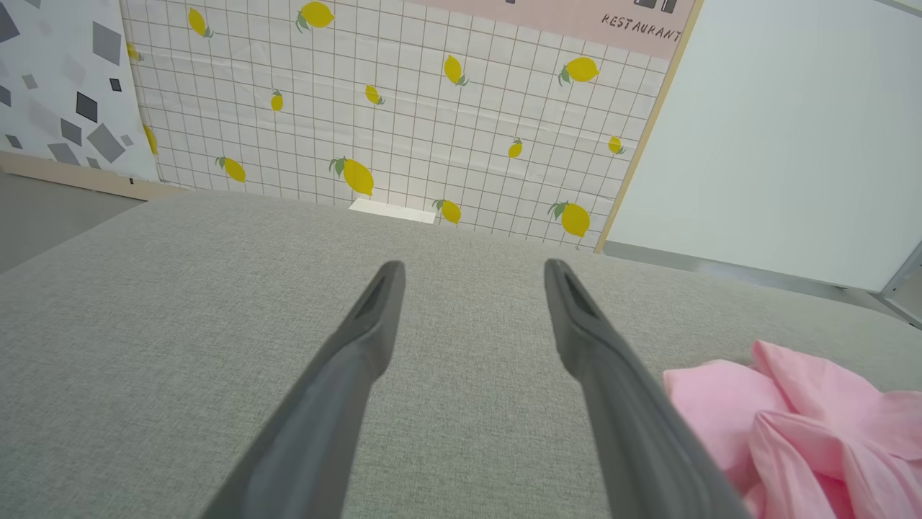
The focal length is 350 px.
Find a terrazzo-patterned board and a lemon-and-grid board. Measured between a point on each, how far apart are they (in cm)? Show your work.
Terrazzo-patterned board: pixel (84, 92), depth ≈ 86.0 cm
Lemon-and-grid board: pixel (449, 112), depth ≈ 82.7 cm
Gap across the image ≈ 96.2 cm
Depth gap = 86.0 - 82.7 = 3.3 cm
Straight-line distance = sqrt(gap across the image^2 + depth gap^2) = sqrt(96.2^2 + 3.3^2) = 96.3 cm
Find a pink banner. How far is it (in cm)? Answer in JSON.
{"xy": [638, 26], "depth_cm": 71.7}
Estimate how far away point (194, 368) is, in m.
0.210
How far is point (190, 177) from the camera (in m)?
0.971
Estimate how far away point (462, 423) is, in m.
0.207
